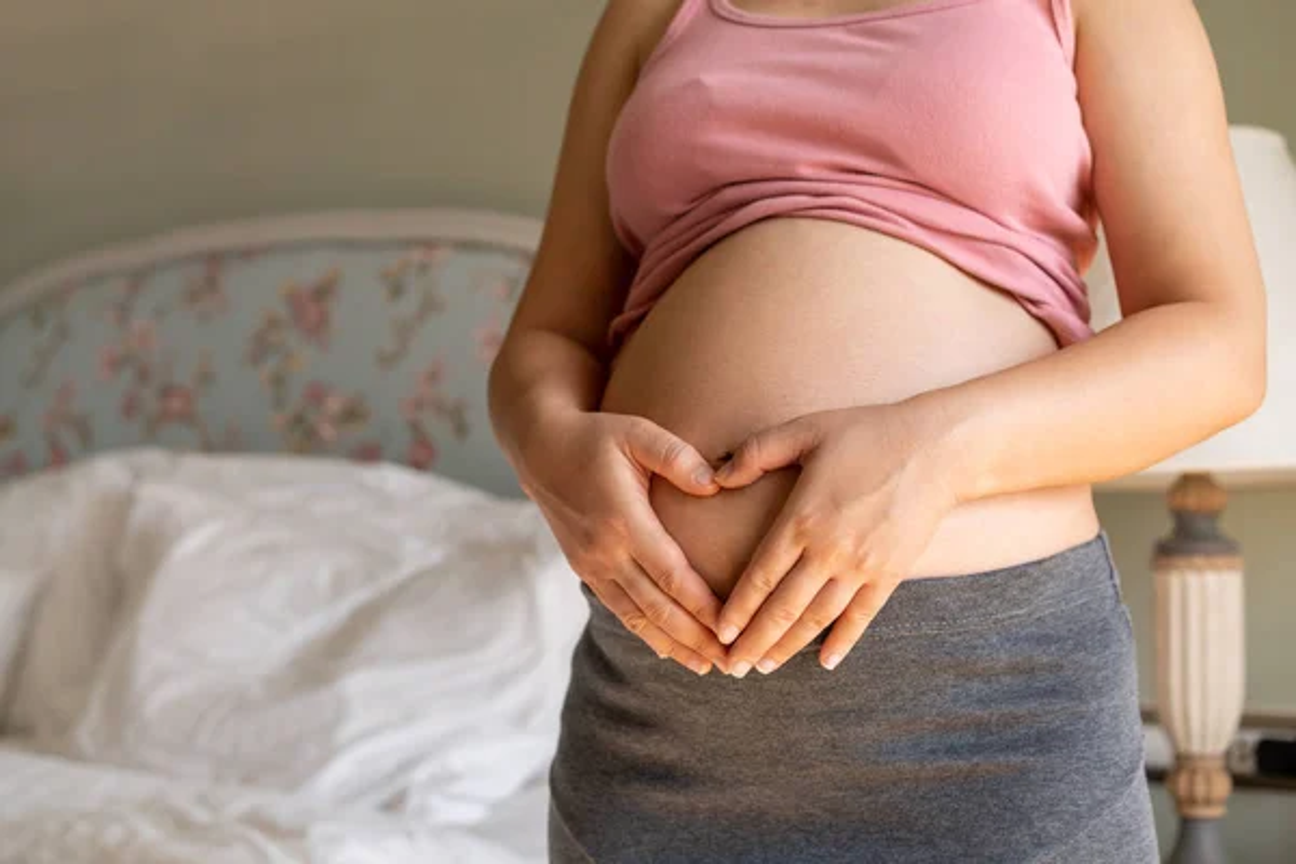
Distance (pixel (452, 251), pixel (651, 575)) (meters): 1.84
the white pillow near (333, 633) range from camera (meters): 2.56
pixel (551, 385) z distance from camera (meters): 1.66
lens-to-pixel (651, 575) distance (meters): 1.50
